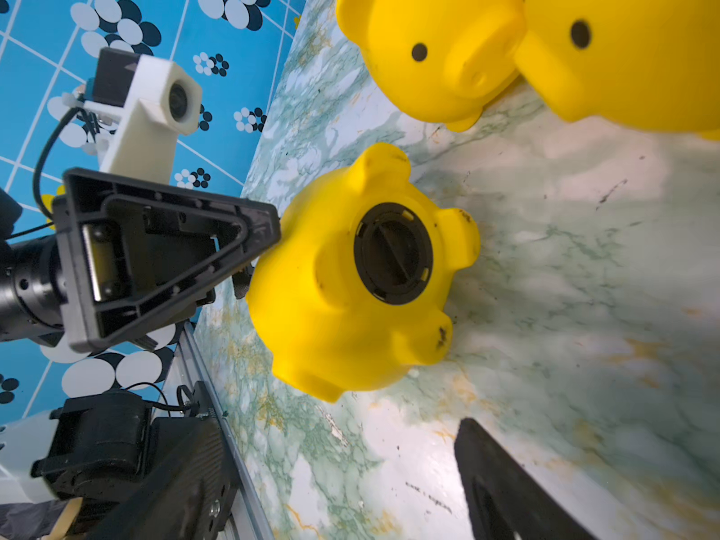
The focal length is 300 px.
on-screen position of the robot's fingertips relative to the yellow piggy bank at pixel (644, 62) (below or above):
below
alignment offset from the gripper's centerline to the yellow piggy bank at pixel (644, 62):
right: 9 cm, then up: 10 cm
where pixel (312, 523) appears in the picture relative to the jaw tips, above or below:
below
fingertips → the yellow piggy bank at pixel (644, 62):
14 cm
